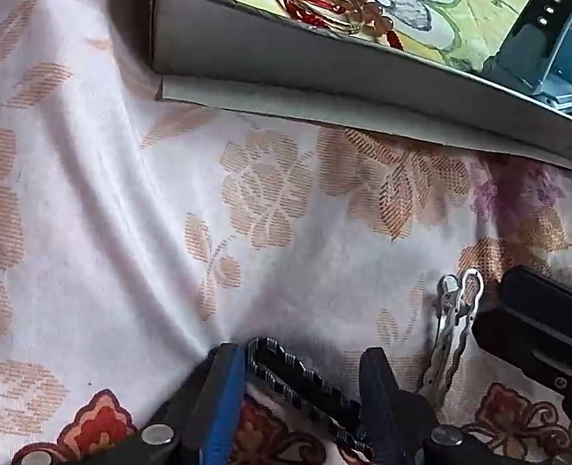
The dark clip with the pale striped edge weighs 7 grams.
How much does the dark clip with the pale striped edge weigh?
It weighs 7 grams.
Depth reading at the surface at (296,243)? [mm] Number only.
121
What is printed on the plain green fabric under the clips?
It's pale pinkish-white, with flowers and leaves.
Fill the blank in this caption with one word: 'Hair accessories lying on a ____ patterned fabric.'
floral
Tell me which of the bedsheet @ (9,125) and the shallow grey box @ (309,58) is more distant from the lens.
shallow grey box
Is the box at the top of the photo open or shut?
The box is open, with its contents showing.
Depth of the dark patterned hair clip @ (309,391) from the viewer? [mm] Number only.
109
